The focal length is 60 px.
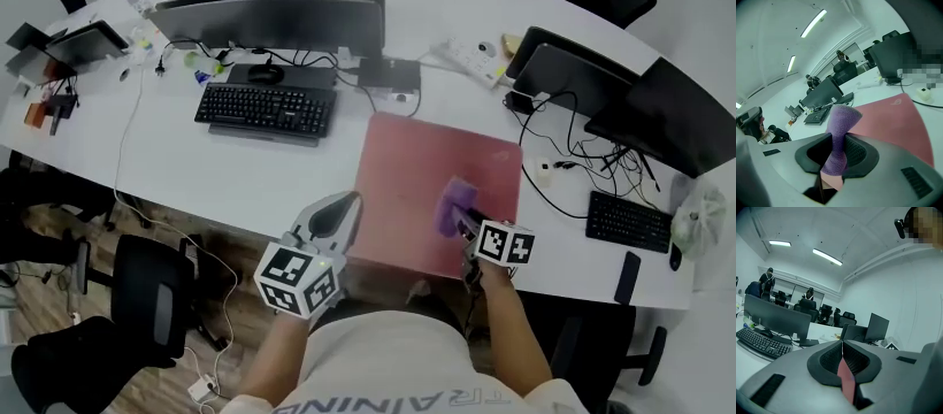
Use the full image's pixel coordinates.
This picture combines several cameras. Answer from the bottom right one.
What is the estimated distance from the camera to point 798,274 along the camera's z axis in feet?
8.39

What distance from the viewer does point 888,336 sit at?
3.368 ft

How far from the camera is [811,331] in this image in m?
0.76

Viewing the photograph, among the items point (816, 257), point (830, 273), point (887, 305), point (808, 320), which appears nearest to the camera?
point (808, 320)

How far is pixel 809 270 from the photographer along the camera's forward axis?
2728mm

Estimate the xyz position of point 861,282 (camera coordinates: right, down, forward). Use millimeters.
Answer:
(910, -1180, 2373)

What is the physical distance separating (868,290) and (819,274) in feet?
8.67

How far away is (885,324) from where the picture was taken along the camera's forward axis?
859mm

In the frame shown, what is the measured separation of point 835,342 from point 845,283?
3849 millimetres

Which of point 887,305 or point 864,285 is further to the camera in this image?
point 864,285

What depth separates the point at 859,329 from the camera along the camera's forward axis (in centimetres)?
73.7

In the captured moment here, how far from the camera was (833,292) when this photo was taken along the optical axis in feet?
11.19

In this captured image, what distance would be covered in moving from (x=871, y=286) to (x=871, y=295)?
36.4cm

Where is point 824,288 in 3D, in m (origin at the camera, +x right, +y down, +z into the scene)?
(-0.807, -1.158, 3.012)

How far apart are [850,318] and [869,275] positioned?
6.014 ft

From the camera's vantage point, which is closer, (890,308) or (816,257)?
(890,308)

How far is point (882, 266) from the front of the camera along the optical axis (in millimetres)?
1504
